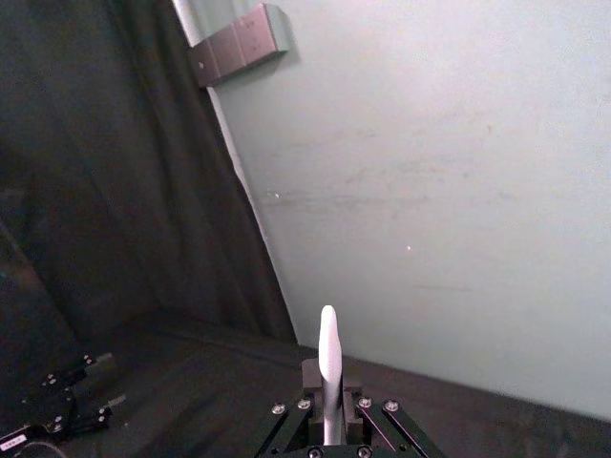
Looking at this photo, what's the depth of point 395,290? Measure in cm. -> about 83.0 centimeters
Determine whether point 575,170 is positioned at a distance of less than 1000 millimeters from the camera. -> yes
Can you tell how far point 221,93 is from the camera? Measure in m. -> about 0.914 meters
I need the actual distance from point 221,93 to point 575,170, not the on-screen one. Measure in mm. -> about 747 millimeters
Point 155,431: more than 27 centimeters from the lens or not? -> yes
